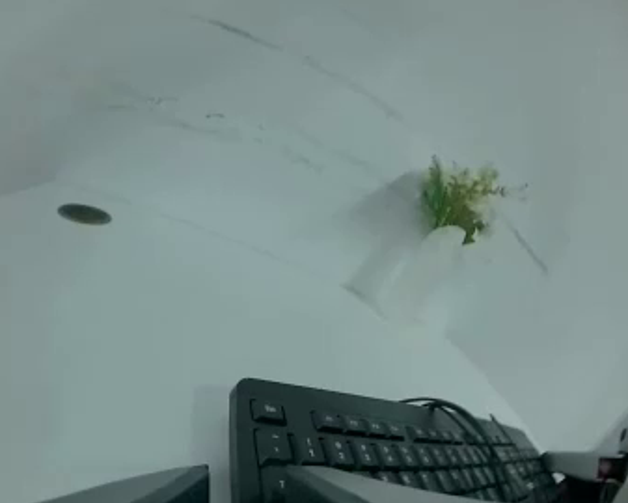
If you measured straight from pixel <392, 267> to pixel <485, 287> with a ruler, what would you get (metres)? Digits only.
0.307
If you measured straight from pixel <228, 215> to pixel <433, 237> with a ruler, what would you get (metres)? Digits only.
0.355
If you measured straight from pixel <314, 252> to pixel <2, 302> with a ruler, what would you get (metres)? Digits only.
0.461
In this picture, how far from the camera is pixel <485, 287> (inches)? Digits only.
27.5
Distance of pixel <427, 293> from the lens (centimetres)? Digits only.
51.3
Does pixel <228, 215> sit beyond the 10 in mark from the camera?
Yes.
